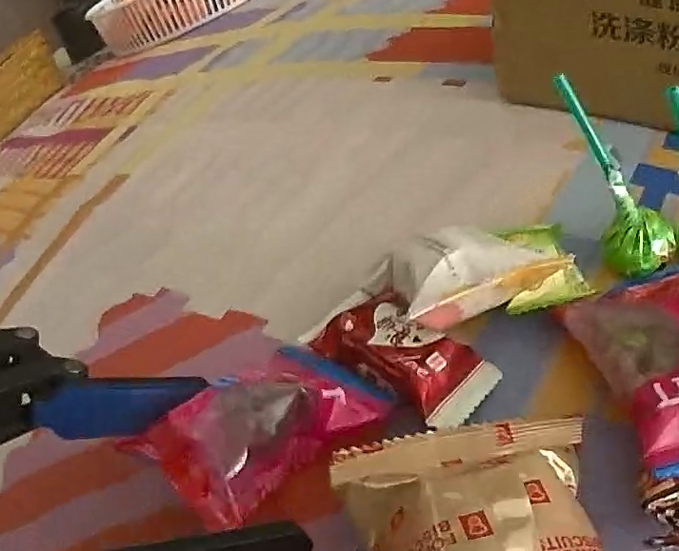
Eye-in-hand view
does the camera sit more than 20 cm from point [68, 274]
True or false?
True.
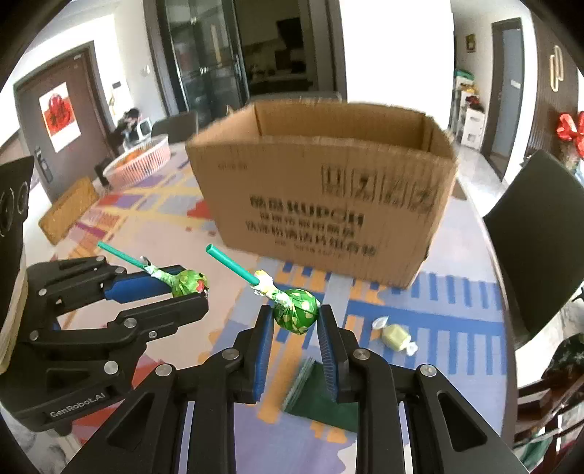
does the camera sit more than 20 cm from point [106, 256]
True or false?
True.
